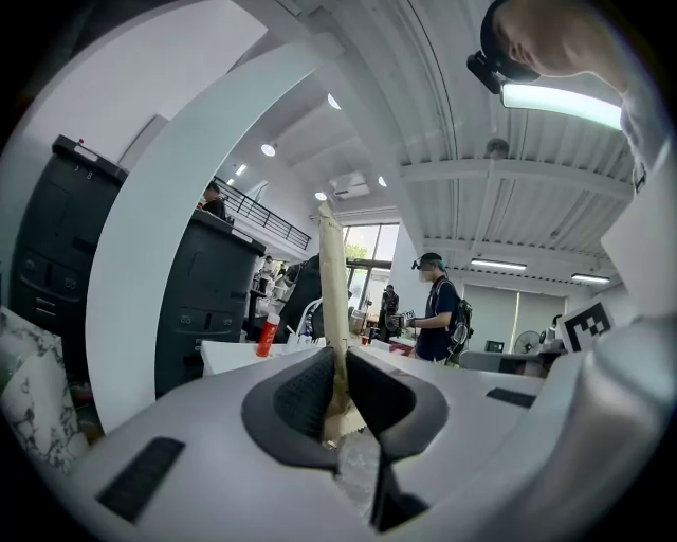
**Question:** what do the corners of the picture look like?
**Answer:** dark, almost black

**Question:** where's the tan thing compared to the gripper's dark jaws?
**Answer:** the tan thing is between the two dark jaws.

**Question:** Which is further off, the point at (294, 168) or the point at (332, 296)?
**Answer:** The point at (294, 168)

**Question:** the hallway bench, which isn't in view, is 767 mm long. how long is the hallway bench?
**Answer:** 767 mm

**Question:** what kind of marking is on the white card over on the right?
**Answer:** a black and white square marker

